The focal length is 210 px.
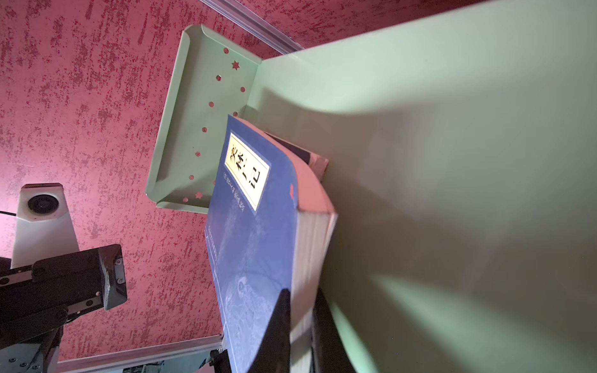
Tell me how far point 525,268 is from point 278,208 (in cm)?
8.8

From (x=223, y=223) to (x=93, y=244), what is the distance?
23.86 inches

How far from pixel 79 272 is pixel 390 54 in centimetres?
36.0

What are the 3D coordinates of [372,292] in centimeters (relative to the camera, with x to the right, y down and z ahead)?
(3.1, 4.2, 9.2)

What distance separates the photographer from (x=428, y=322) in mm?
73

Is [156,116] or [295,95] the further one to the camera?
[156,116]

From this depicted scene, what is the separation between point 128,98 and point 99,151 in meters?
0.14

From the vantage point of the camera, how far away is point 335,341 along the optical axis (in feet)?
0.22

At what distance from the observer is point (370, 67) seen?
0.359 ft

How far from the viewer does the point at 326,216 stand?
8.1cm

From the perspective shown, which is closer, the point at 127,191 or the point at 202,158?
the point at 202,158

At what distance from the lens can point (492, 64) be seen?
0.216 feet

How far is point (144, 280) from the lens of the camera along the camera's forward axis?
2.171ft

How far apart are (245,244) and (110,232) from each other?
2.094 feet

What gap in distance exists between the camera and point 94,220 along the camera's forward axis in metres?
0.55

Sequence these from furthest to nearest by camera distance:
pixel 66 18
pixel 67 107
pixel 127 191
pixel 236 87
pixel 127 191, pixel 67 107, pixel 66 18, pixel 236 87

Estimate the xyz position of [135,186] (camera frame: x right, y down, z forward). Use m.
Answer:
(-0.432, 0.000, 0.566)

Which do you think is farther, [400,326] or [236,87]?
[236,87]

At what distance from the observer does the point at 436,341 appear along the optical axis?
2.76 inches

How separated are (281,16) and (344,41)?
18.88 inches

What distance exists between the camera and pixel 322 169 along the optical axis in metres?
0.12

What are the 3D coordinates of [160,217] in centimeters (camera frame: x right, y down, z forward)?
(-40.0, 8.2, 62.2)

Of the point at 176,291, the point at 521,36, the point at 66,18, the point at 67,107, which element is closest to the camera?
the point at 521,36
